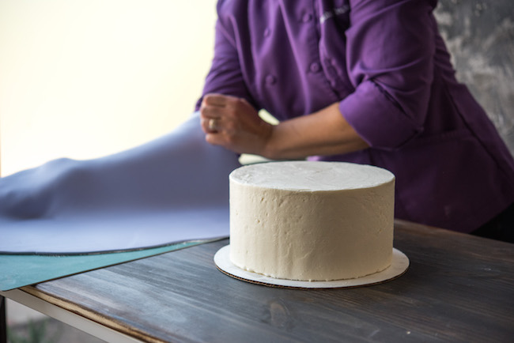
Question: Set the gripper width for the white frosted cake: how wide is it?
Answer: 20.6 centimeters.

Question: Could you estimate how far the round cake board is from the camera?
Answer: 109.9 centimeters.

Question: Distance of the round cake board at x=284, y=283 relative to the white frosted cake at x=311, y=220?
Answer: 8.7 centimeters.

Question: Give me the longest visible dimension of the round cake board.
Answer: 23.9 centimeters.

